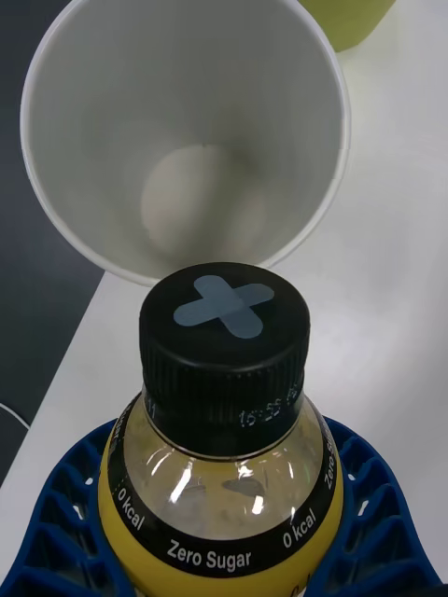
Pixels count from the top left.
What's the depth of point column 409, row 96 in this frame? approximately 0.452 m
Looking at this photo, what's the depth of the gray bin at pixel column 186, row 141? approximately 0.441 m
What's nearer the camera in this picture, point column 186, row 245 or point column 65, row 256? point column 186, row 245
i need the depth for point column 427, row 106 approximately 0.452 m
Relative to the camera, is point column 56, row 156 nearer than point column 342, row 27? yep
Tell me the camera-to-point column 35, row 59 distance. approximately 0.224 m
